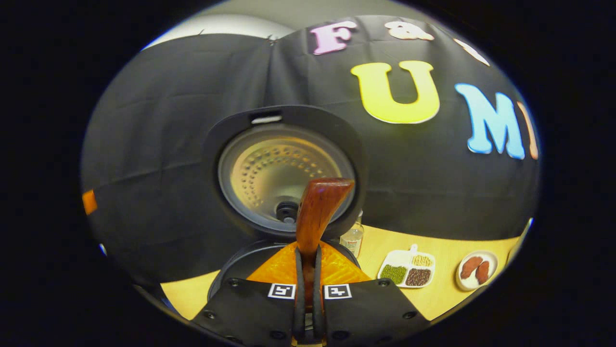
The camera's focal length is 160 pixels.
Between the rice cooker located at <283, 168> and the spot at <249, 146>, the distance is 52 mm.
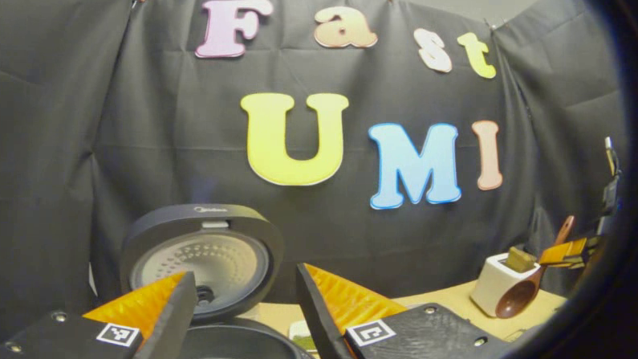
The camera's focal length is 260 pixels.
Between the spot at <301, 61> and the spot at <340, 86>, the distance is 175 mm.
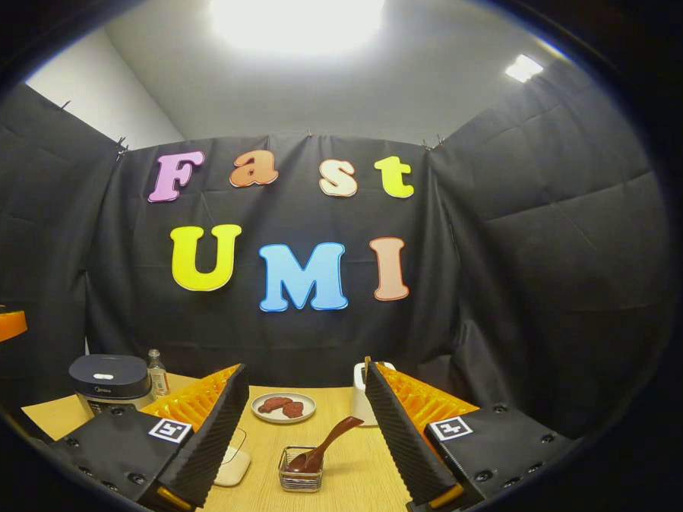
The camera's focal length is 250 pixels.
Between the plate located at <283, 406> and the spot at <171, 334>, the distance is 614 mm.
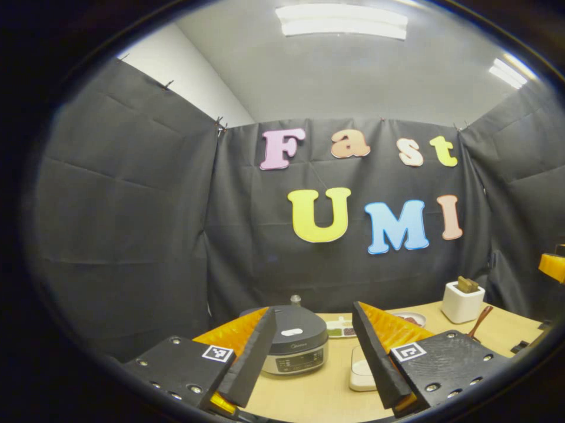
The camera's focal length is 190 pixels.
Between the spot at <185, 293> and the little side-dish tray located at <341, 329>, the distance is 808 mm.
